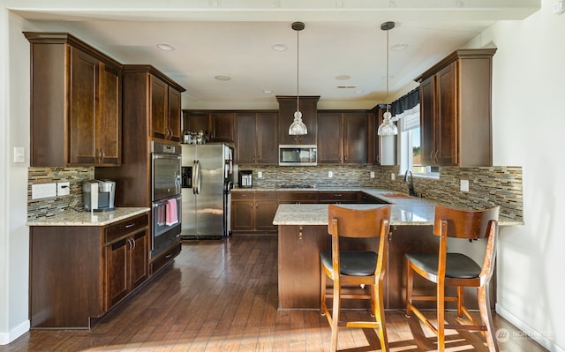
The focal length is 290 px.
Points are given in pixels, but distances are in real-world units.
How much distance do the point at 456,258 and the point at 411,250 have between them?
0.40 meters

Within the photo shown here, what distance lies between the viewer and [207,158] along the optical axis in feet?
16.0

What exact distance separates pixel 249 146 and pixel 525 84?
4.10m

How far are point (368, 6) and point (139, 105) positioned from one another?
235 centimetres

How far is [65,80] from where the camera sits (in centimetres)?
227

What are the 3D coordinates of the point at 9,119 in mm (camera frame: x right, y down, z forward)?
(-1983, -410, 2105)

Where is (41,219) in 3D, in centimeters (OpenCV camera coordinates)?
(-192, 34, 231)

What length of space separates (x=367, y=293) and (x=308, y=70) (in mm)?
2767

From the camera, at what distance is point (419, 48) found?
3117 millimetres

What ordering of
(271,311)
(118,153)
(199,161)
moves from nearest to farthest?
(271,311)
(118,153)
(199,161)

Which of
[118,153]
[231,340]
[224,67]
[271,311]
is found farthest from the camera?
[224,67]

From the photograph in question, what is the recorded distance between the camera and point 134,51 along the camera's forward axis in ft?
10.6

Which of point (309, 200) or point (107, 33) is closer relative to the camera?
point (107, 33)

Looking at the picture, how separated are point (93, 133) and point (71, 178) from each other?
50 cm

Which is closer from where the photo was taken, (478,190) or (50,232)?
(50,232)

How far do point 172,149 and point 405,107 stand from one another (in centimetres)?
325

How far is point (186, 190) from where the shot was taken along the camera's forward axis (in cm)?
488

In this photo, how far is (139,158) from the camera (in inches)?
119

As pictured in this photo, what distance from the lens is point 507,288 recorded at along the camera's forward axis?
238 centimetres

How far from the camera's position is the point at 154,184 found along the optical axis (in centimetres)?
312

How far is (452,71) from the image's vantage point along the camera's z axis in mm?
2576

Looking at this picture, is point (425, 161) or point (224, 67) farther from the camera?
point (224, 67)

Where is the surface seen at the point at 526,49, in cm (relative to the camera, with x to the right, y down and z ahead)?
(182, -94, 216)
